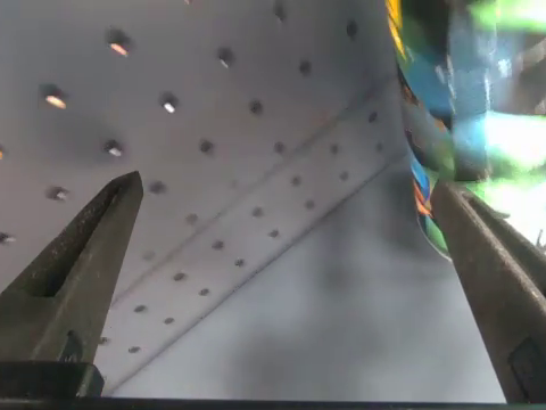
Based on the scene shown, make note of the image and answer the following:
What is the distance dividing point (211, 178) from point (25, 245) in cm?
7.1

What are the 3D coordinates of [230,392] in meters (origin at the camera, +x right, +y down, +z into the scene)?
(-0.020, 0.089, 0.174)

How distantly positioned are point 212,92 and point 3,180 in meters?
0.072

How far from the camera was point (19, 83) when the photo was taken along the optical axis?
0.098 meters

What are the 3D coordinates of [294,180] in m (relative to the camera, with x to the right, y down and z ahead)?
(0.010, -0.012, 0.180)

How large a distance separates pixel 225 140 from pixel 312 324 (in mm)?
97

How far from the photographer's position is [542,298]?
79mm

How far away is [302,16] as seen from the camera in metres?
0.132

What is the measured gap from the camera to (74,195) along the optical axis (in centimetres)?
12.5

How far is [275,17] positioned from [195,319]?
0.150m

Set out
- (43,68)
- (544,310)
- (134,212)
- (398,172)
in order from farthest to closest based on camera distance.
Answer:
(398,172) → (134,212) → (43,68) → (544,310)

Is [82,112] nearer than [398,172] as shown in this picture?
Yes

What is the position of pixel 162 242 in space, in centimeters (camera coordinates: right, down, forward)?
(-4.8, 1.6, 16.0)

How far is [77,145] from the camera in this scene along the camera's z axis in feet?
0.381

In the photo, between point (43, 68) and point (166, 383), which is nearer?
point (43, 68)

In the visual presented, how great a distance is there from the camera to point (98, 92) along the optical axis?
110 millimetres

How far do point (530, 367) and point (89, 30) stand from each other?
0.134 metres

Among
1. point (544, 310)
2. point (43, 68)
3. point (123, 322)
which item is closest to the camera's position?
point (544, 310)

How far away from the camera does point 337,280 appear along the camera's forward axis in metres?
0.189

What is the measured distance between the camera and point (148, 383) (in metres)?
0.189

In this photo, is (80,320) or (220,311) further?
(220,311)

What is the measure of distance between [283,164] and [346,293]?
0.233 feet

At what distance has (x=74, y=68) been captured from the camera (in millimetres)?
103
